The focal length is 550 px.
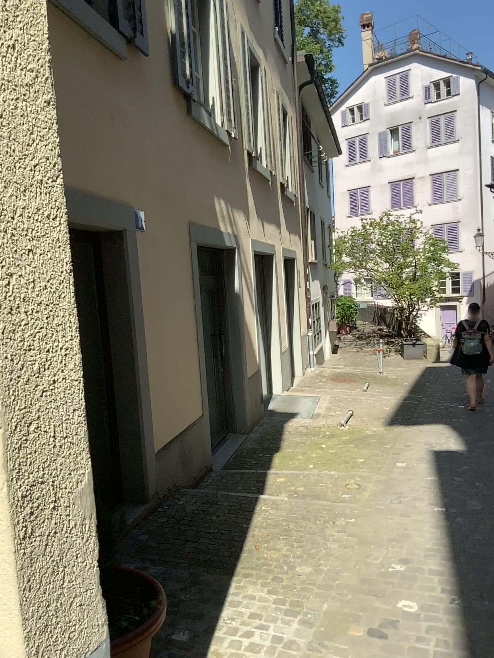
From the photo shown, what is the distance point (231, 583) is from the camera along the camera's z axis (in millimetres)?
3051

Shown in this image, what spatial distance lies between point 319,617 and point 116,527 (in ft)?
3.84

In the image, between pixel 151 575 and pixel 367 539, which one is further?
pixel 367 539

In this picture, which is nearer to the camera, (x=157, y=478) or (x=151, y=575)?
(x=151, y=575)

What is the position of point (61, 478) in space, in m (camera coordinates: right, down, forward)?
(-0.42, 0.34, 1.24)

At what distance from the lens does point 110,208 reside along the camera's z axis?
374cm

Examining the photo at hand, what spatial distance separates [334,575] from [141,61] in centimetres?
401

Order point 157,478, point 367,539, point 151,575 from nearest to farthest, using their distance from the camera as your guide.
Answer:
1. point 151,575
2. point 367,539
3. point 157,478

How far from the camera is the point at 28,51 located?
1.19 meters

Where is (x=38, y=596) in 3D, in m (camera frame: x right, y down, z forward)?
(-0.45, 0.58, 1.18)

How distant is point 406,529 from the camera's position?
3834mm

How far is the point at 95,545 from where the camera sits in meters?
1.37

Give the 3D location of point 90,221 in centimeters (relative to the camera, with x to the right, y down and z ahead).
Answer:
(-104, -70, 362)

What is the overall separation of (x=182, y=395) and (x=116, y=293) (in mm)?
1376

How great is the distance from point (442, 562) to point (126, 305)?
2.68m

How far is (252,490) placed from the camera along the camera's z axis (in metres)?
4.75

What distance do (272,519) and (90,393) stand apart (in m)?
1.64

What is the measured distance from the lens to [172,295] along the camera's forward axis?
16.1 feet

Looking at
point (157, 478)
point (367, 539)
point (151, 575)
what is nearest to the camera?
point (151, 575)

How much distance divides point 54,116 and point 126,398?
3.00 m

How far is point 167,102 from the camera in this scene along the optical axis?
4.97 meters

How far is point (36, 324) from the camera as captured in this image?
119 cm
